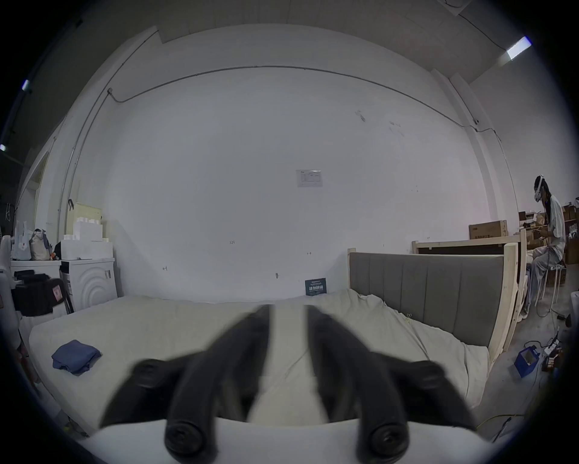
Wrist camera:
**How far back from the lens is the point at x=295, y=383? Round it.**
Approximately 14 in.

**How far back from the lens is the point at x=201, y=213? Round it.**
Approximately 50 in.

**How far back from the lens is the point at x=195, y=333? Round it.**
Approximately 25 in.

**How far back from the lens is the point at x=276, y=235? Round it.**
Approximately 53 in.

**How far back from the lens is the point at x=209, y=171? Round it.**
Approximately 52 in.

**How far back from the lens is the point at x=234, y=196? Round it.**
Approximately 52 in.

